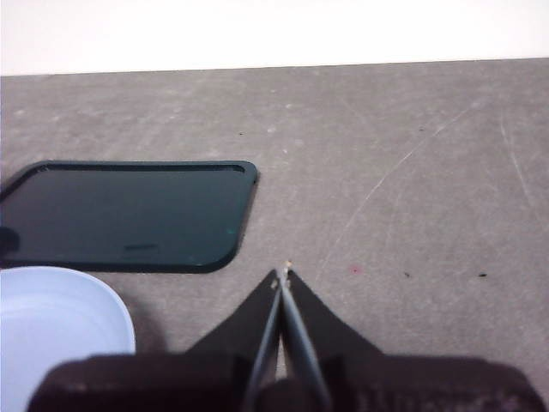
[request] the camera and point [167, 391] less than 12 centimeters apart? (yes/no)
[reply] yes
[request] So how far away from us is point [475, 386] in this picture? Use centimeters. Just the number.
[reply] 5.3
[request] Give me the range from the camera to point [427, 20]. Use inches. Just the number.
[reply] 25.8
